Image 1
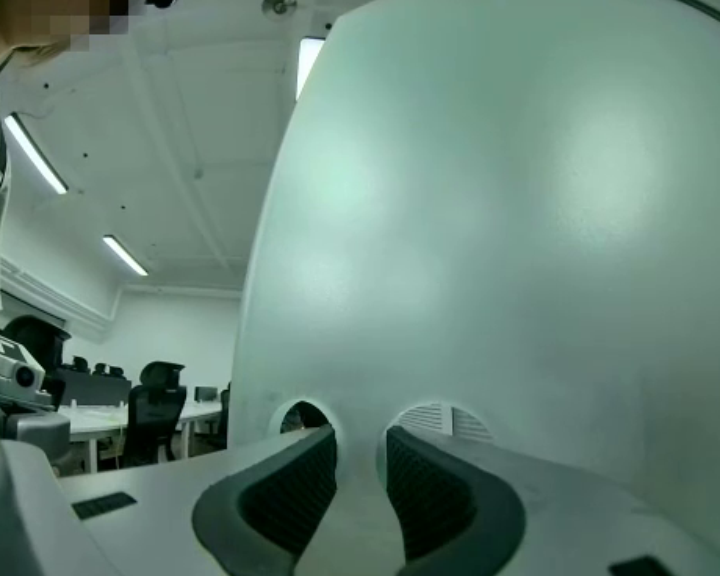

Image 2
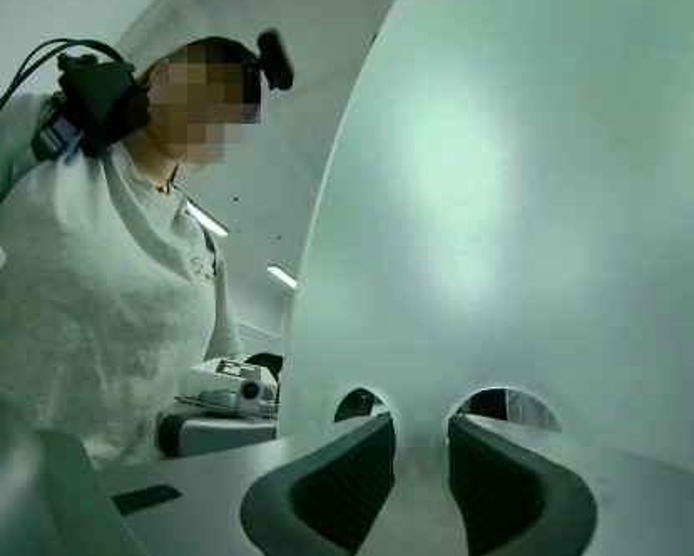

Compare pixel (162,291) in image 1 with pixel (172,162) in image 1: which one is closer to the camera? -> Pixel (172,162) in image 1, it seems.
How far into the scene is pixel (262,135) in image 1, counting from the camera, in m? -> 2.37 metres or so.
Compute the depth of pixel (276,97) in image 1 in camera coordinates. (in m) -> Estimated at 1.98 metres.
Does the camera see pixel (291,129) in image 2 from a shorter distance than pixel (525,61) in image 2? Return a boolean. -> false
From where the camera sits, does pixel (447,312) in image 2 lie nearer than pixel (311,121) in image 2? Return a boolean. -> true
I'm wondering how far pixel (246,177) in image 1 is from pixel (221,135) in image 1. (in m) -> 0.69 metres or so.
